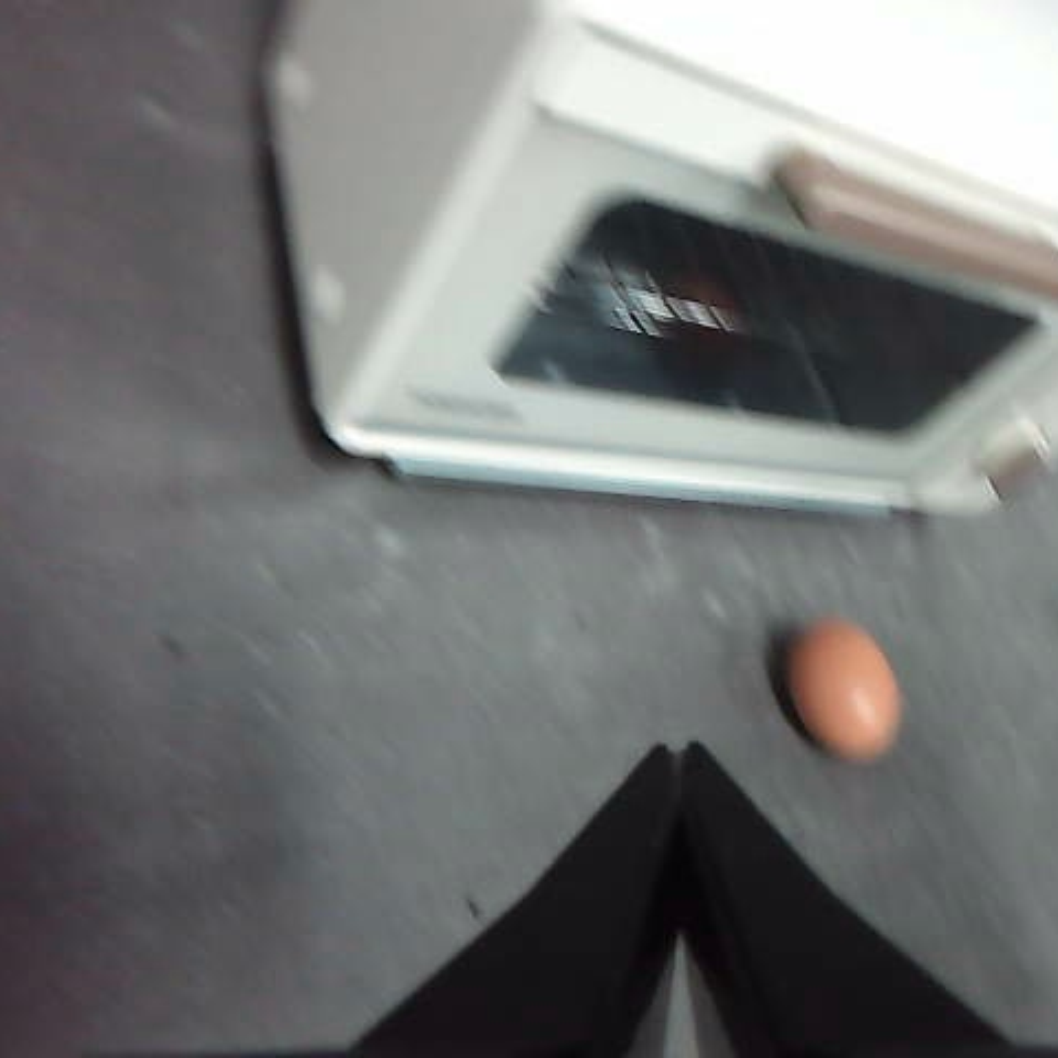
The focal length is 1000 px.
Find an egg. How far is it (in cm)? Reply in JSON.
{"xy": [843, 684], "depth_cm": 41.9}
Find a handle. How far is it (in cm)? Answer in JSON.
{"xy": [847, 208], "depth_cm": 28.3}
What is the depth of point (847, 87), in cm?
30.0
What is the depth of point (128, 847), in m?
0.270
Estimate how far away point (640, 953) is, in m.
0.091
